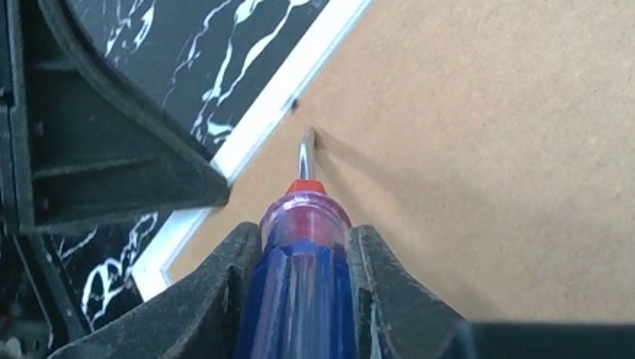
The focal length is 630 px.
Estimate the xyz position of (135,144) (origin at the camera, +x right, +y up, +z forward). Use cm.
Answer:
(-7.2, 1.4, 25.1)

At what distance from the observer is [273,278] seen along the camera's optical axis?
12.4 centimetres

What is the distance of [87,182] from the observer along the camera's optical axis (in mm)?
249

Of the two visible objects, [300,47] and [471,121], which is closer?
[471,121]

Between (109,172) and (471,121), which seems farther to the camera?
(109,172)

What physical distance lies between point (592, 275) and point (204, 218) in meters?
0.17

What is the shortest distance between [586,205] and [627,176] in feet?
0.04

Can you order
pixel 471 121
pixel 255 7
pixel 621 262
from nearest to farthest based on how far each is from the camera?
pixel 621 262 → pixel 471 121 → pixel 255 7

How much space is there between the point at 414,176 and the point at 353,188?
26mm

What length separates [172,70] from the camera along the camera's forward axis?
1.136 ft

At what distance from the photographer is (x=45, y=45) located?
223 millimetres

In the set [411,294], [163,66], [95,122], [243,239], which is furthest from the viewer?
[163,66]

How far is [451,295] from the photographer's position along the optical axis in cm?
20.2

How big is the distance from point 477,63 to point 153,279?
6.85 inches

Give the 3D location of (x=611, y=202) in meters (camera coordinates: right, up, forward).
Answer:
(0.084, -0.007, 0.177)

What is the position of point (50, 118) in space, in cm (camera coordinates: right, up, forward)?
(-9.8, 2.3, 23.3)

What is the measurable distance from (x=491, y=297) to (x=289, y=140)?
0.11 meters

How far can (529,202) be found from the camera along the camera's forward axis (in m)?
0.19

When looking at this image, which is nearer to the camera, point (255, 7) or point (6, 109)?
point (6, 109)

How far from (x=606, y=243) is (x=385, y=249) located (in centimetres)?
8.5

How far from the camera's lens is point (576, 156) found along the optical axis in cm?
18.6

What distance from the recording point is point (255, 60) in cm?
30.4

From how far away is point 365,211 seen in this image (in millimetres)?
230
